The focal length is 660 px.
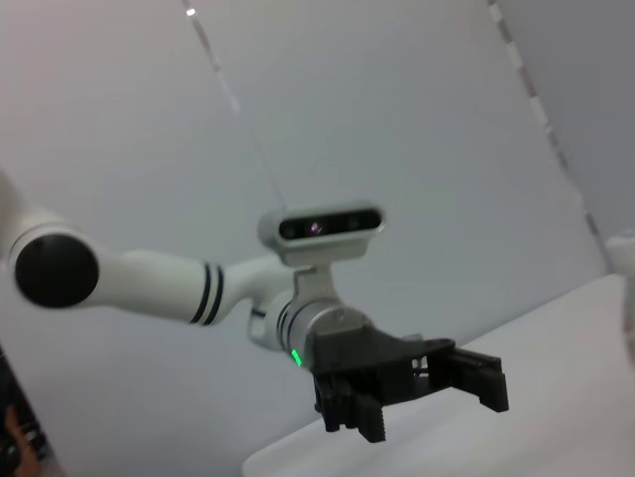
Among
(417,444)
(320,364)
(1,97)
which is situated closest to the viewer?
(320,364)

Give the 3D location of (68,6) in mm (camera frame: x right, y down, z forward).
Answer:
(-318, -297, 864)

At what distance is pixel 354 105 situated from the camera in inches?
36.96

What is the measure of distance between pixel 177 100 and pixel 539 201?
541mm

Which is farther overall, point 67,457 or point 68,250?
point 67,457

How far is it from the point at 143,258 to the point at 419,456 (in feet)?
1.099

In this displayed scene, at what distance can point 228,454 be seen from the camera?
0.901 m

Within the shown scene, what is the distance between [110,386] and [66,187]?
0.862 ft

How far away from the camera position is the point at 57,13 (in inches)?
33.92

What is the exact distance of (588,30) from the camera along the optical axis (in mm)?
805

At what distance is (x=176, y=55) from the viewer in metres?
0.890

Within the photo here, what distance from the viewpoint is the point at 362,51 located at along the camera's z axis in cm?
94.1

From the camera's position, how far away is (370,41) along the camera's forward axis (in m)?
0.943

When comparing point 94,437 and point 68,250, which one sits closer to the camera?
point 68,250

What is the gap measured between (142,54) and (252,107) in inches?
6.16

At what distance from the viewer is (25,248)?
485mm

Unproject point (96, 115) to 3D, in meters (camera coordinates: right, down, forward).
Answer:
(-0.286, -0.160, 0.871)

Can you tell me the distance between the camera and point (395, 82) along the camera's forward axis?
0.950 meters

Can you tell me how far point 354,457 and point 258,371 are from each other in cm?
22.6

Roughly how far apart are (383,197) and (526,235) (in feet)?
0.741

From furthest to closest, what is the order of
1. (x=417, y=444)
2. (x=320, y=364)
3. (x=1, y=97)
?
1. (x=1, y=97)
2. (x=417, y=444)
3. (x=320, y=364)

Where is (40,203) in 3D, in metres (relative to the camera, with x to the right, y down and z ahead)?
(-0.353, -0.045, 0.858)

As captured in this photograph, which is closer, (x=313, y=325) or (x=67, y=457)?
(x=313, y=325)
